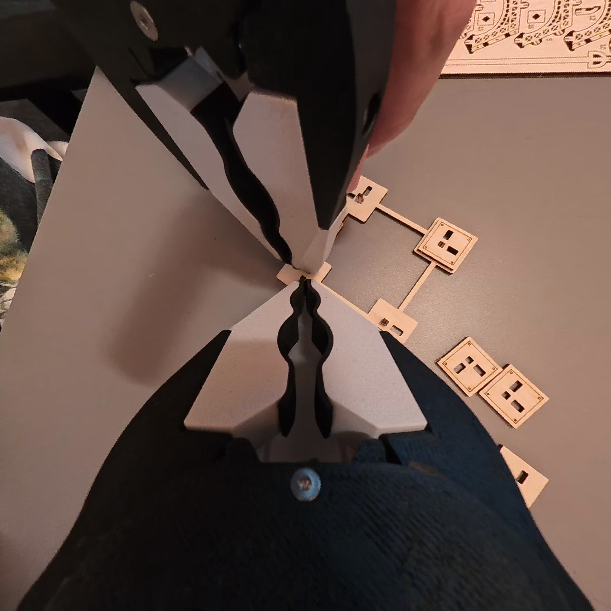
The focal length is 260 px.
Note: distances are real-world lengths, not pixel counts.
straight-line distance the spot at pixel 591,191 to the spot at pixel 398,218 = 4.1 inches
sensor-to-spot at pixel 398,218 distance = 6.1 inches
camera depth of the spot at pixel 495,395 = 5.1 inches
camera depth of the spot at pixel 403,287 = 5.9 inches
Distance (the spot at pixel 495,395, the spot at pixel 339,58) = 6.0 inches
camera-to-spot at pixel 525,428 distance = 5.0 inches
